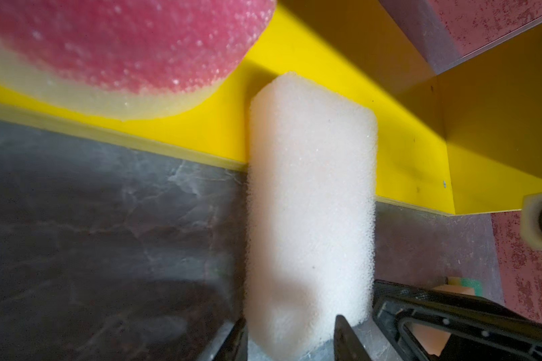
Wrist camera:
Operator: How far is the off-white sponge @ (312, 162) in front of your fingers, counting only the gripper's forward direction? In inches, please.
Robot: around 1.7 in
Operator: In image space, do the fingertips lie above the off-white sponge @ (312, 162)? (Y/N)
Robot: N
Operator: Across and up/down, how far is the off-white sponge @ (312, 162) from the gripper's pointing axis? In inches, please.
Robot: right 0.4 in, up 2.1 in
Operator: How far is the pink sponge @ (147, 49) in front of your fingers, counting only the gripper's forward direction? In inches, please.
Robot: around 0.4 in
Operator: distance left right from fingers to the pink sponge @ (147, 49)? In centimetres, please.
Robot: left 3.7 cm
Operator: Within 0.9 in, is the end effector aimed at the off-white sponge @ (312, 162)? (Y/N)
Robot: N
